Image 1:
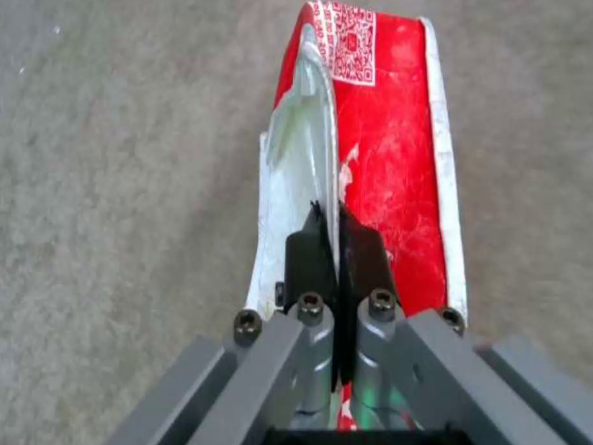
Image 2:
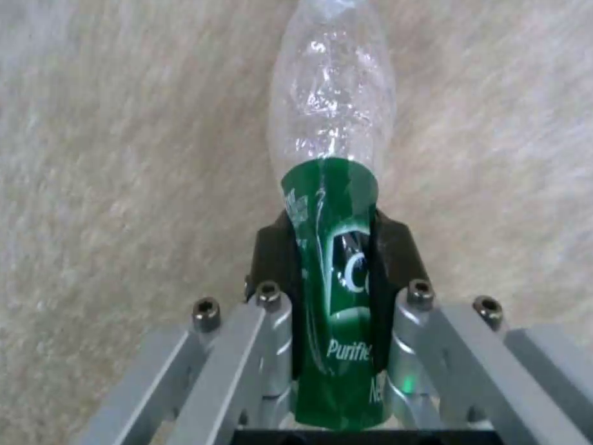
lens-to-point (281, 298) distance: 89 mm.
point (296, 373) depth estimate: 97 mm.
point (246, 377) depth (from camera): 66 mm.
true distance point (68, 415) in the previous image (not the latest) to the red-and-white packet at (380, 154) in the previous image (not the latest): 210 mm.
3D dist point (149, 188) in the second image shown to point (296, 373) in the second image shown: 114 mm.
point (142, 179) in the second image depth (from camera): 165 mm.
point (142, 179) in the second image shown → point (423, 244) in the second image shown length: 158 mm.
